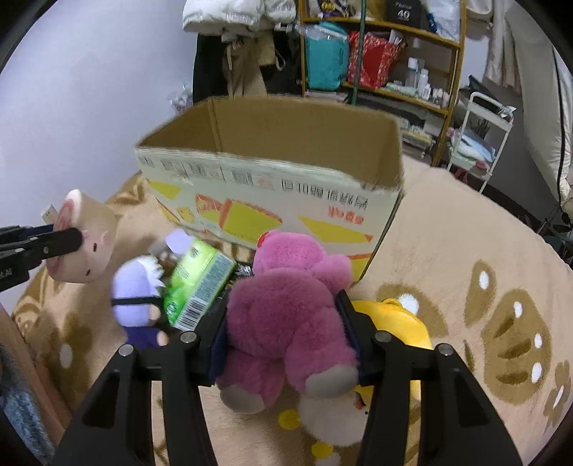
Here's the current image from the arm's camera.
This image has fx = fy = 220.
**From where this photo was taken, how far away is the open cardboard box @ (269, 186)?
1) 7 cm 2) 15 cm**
2

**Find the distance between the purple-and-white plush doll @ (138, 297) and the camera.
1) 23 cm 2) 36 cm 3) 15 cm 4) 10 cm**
3

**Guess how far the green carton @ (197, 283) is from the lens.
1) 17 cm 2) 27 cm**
1

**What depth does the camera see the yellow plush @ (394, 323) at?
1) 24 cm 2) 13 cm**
2

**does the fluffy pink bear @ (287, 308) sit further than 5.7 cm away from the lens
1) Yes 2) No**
1

